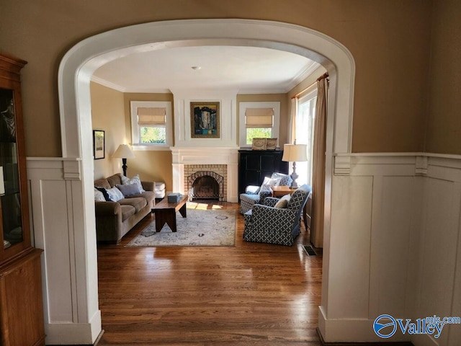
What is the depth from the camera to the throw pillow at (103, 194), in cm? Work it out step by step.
Edges: (96, 186), (109, 201)
True size across the view ≈ 35.0 cm
Size in the image = √((109 − 96)² + (201 − 186)²) = 20 px
Focal length ≈ 280 px
Depth = focal length × true size ÷ size in the image = 280 × 35.0 ÷ 20 = 490.0 cm
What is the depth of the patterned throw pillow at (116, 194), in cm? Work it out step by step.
Edges: (111, 188), (117, 201)
True size across the view ≈ 28.5 cm
Size in the image = √((117 − 111)² + (201 − 188)²) = 14 px
Depth = focal length × true size ÷ size in the image = 280 × 28.5 ÷ 14 = 570.0 cm
